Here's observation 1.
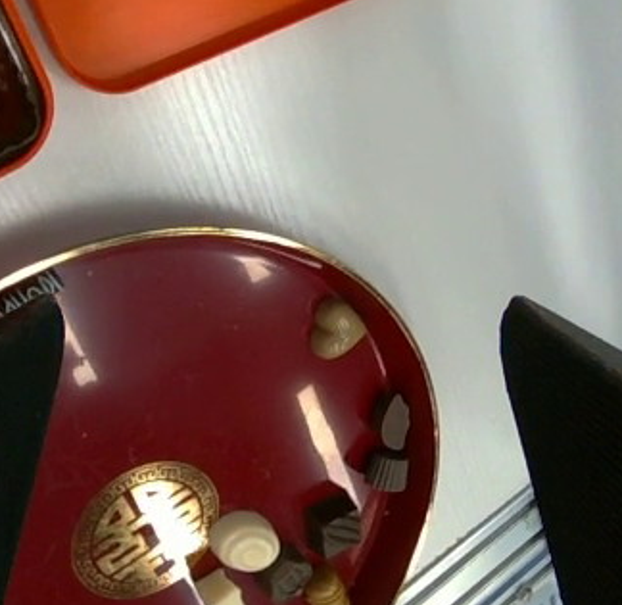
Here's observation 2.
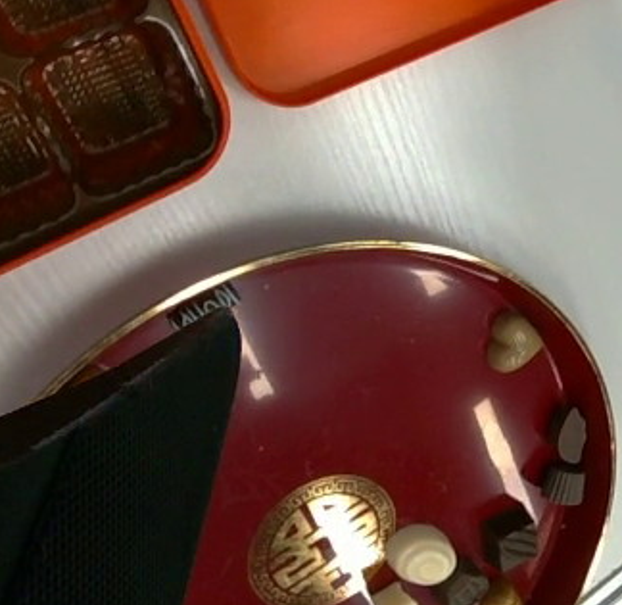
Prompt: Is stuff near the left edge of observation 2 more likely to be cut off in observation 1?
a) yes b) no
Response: a)

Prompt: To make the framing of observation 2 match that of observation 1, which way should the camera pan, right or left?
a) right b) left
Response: a)

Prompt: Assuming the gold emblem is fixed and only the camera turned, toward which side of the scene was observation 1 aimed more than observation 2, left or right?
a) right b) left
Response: a)

